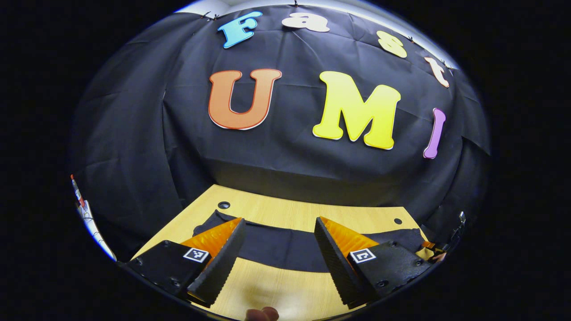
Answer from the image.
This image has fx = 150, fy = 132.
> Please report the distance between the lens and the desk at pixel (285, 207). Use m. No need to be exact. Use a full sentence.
Looking through the camera, the desk at pixel (285, 207) is about 0.61 meters away.
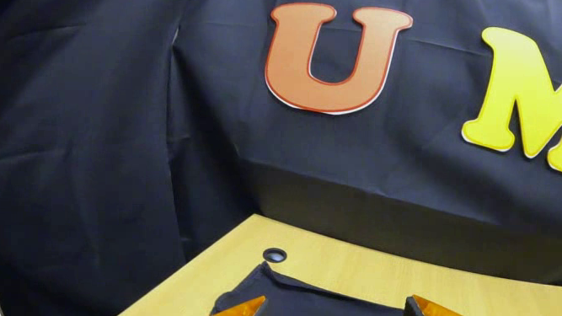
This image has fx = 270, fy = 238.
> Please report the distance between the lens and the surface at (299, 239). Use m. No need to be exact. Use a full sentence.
Looking through the camera, the surface at (299, 239) is about 0.65 meters away.
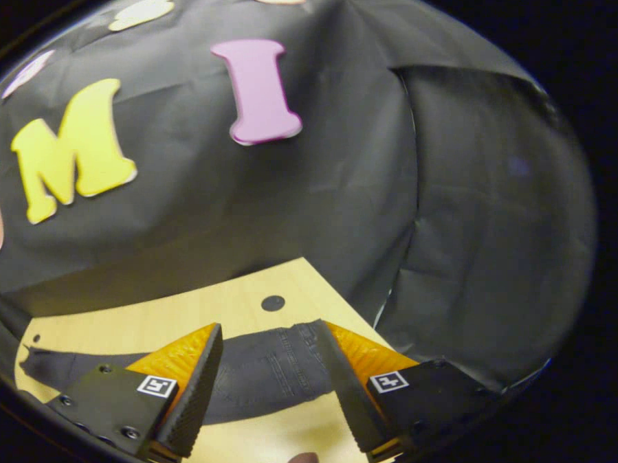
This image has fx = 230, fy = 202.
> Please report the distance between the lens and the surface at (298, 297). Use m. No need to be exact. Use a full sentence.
Looking through the camera, the surface at (298, 297) is about 0.47 meters away.
